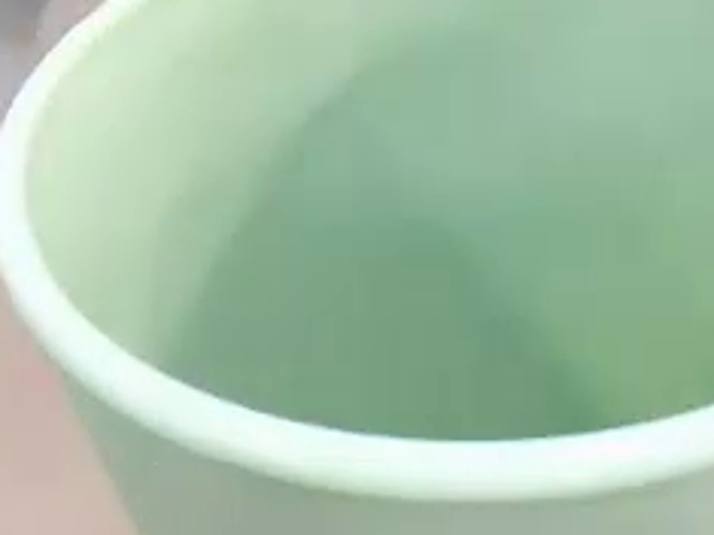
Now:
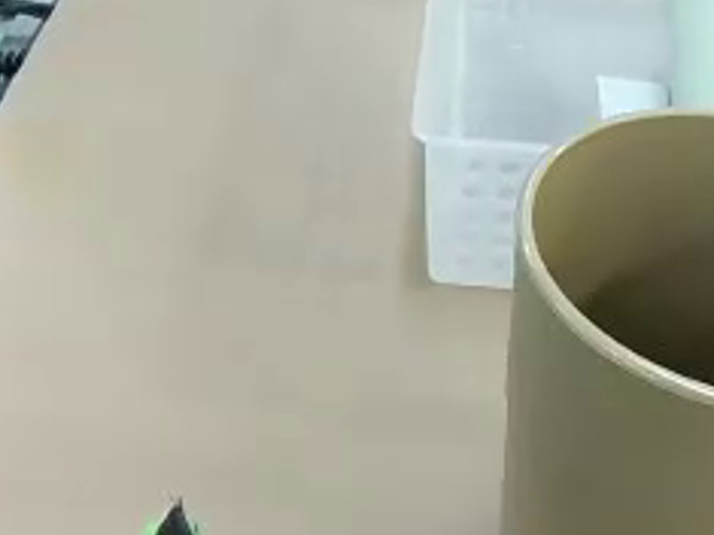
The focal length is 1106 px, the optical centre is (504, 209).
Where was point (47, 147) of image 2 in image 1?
out of view
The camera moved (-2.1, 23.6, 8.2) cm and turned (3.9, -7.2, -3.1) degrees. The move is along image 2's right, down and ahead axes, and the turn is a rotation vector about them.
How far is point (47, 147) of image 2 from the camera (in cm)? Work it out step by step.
Same point in image 1: out of view, so can't triangulate
Depth ≈ 45.4 cm
